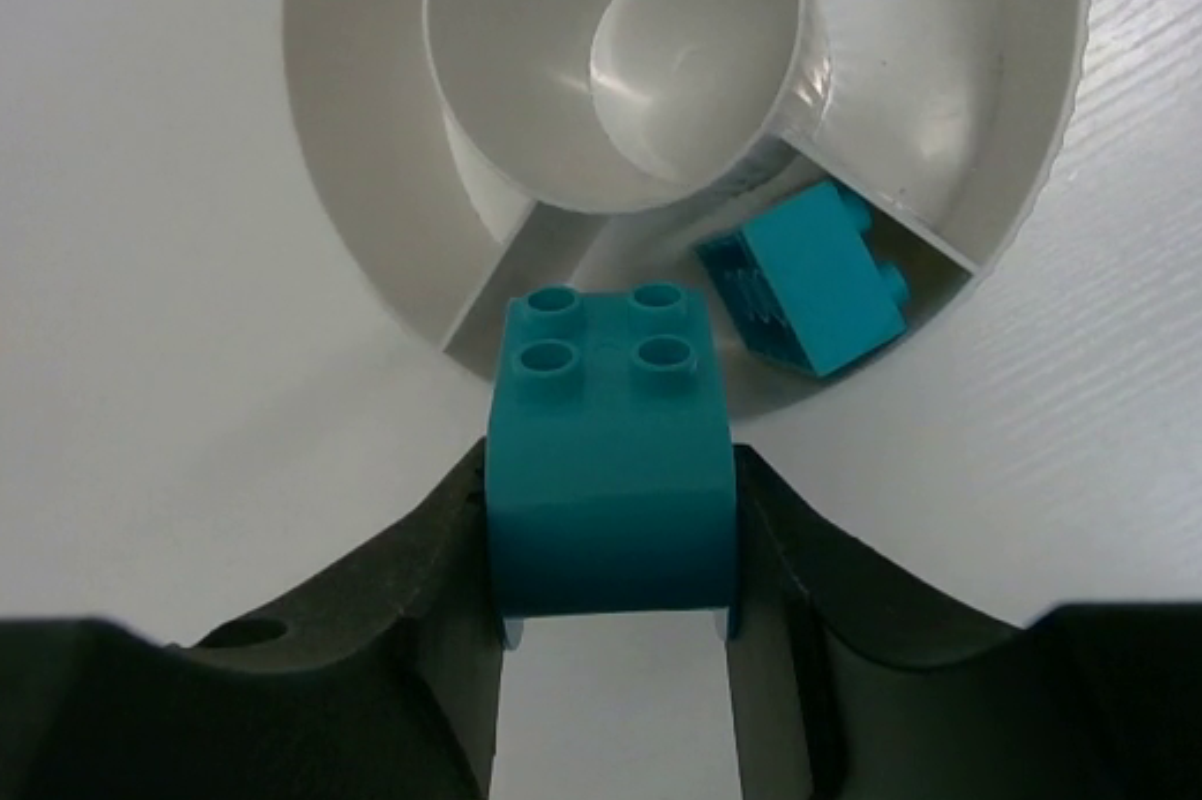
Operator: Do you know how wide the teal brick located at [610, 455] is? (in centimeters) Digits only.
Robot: 3.2
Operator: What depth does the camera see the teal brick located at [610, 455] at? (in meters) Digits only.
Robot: 0.116
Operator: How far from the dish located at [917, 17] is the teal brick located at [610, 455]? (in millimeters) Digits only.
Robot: 162
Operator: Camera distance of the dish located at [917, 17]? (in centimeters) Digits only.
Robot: 22.5
